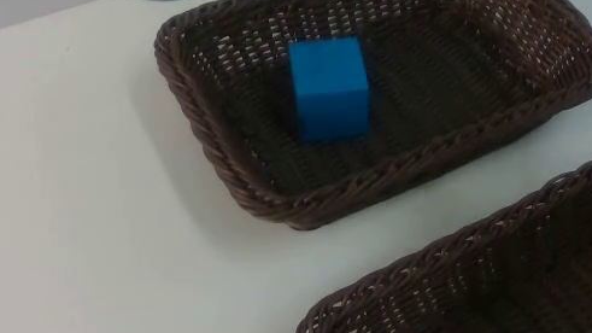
The distance from the camera to the blue cube is 50.5 cm.
The real width of the blue cube is roughly 4.9 cm.
